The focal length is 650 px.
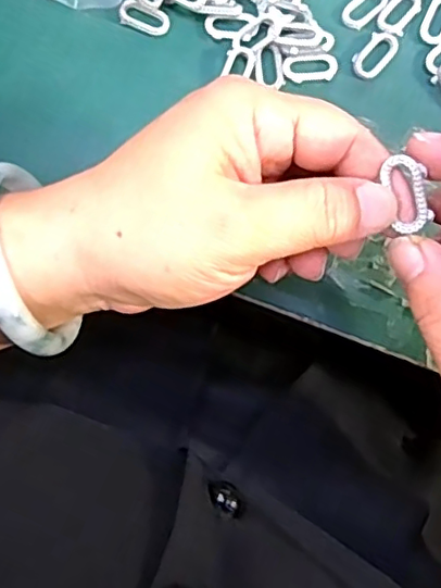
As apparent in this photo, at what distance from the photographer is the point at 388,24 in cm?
29.3

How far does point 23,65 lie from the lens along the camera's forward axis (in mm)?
289

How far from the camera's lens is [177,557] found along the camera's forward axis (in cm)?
17.6

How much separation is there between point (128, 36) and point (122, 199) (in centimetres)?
14.3

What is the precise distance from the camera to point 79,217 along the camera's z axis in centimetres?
18.9

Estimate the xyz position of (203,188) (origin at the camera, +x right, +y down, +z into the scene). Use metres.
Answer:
(-0.005, -0.030, 0.180)

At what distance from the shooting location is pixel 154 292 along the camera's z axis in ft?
0.626

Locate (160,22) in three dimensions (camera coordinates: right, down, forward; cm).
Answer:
(-2.8, -12.8, 29.0)

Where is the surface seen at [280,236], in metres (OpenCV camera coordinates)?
(0.017, -0.017, 0.187)

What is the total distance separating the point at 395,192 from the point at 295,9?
13.2 cm

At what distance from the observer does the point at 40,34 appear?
290 millimetres

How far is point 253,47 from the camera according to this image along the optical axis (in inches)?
11.32

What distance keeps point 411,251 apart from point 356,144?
0.038m

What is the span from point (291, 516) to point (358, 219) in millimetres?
96

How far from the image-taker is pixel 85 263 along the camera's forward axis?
192mm

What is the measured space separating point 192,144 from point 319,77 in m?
0.132

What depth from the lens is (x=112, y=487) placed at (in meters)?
0.191

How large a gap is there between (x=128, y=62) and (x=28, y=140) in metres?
0.059
